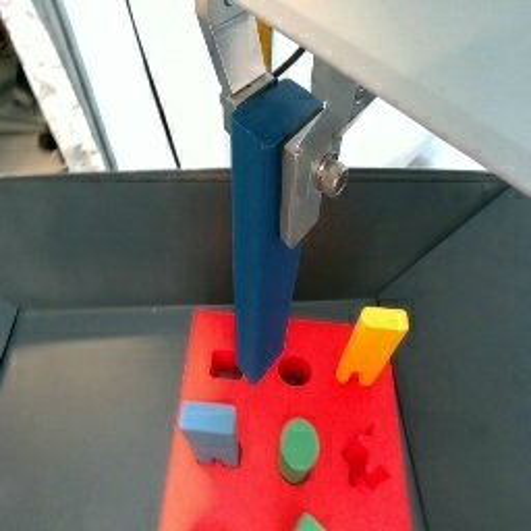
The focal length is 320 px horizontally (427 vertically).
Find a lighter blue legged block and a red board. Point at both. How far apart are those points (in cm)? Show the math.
Lighter blue legged block: at (208, 428), depth ~ 23.4 cm
Red board: at (357, 480), depth ~ 29.5 cm
Difference in the image plane ~ 14.0 cm
Depth difference = 29.5 - 23.4 = 6.1 cm
Straight-line distance = sqrt(difference in the image plane**2 + depth difference**2) = sqrt(14.0**2 + 6.1**2) = 15.3 cm
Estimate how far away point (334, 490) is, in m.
0.309
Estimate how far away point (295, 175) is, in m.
0.122
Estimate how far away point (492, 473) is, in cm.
30.7
